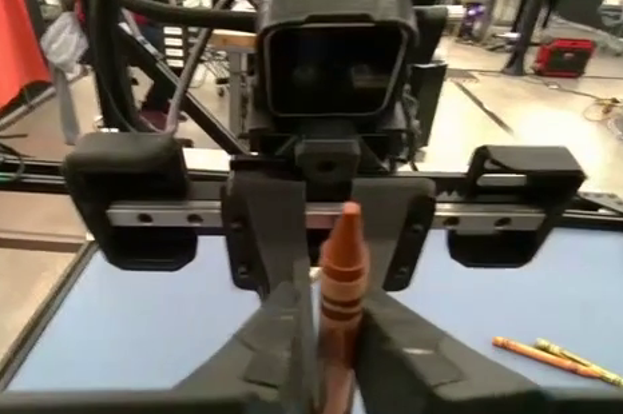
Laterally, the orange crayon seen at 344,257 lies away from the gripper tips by 0.2 centimeters right.
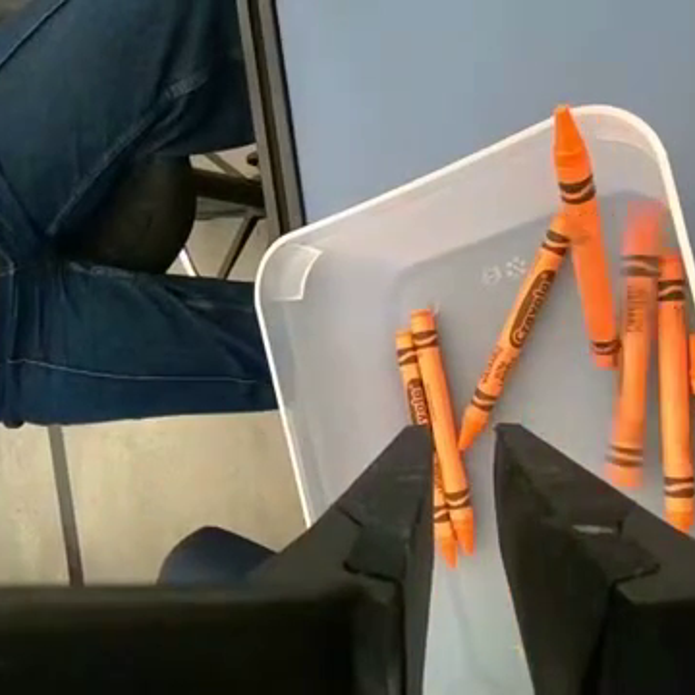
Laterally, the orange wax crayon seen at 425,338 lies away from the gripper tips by 0.4 centimeters left.
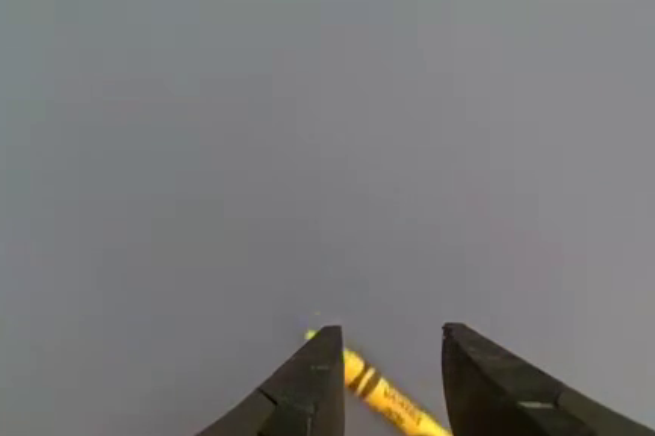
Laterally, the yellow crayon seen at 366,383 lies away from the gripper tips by 0.3 centimeters left.
